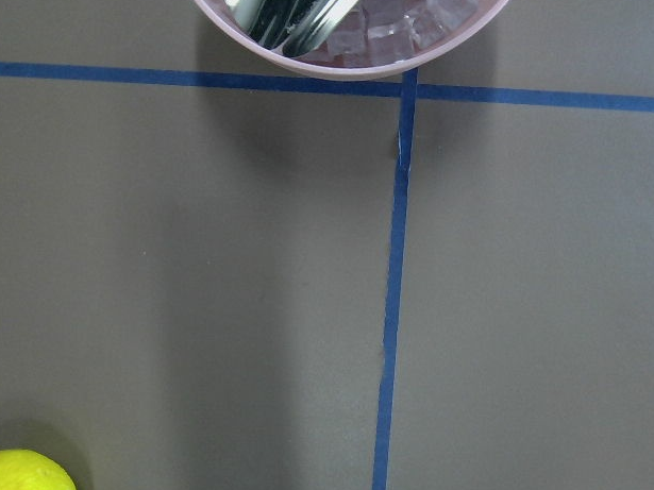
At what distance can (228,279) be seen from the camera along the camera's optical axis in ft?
1.15

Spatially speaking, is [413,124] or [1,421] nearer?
[413,124]

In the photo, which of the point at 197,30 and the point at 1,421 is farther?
the point at 1,421

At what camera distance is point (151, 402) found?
35.9 centimetres

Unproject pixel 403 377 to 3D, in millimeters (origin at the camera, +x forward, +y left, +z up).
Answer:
(352, -55, -95)

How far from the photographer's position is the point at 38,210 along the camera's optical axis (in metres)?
0.35

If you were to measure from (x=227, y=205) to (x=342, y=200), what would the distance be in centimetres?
8.2

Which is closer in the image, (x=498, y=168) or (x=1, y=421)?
(x=498, y=168)

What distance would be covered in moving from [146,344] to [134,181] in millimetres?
118

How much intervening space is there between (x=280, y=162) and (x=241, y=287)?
93mm

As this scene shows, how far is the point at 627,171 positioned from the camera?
337 mm

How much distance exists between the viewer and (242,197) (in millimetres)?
347

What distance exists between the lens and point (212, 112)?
1.128ft

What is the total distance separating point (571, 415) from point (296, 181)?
257 mm

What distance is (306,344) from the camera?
35.3 cm

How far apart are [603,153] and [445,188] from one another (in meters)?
0.11

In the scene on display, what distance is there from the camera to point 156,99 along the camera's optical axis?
345mm

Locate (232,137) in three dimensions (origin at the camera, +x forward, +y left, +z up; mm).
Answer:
(344, 66, 75)

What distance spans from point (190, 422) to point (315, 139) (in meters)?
0.22

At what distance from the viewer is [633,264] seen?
0.34 metres

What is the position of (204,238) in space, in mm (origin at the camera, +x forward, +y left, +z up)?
(350, 87, 5)
